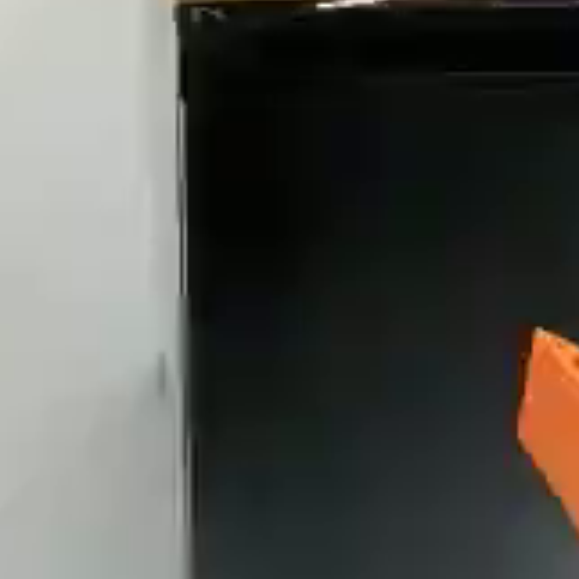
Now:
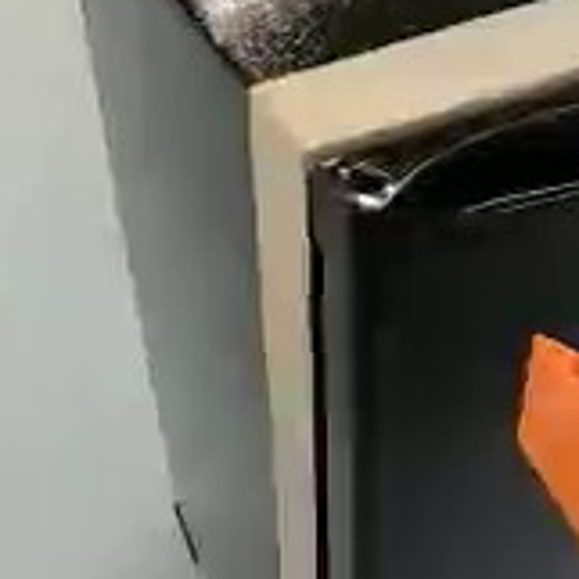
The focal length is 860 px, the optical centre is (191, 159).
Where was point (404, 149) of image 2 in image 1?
[251, 7]
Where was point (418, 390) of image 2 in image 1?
[256, 211]
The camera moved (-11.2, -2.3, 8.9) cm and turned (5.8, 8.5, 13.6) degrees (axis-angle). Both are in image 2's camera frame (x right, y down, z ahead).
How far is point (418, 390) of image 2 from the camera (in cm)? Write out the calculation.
Match in image 1: (256, 211)
Lens distortion: small
Corrected for the turn = (256, 211) rotated by (-5.8, -8.5, -13.6) degrees = (150, 297)
Disparity in x = 150 − 418 = -268 px
Pixels from centre = 150 − 191 = -41 px
Depth = (focal length × move right − pixels from centre × move ahead) ÷ disparity = (860 × (-11.2) − (-41) × 8.9) ÷ (-268) = (-9632 − (-364.9)) ÷ (-268) = -9267.1 ÷ (-268) = 34.6 cm
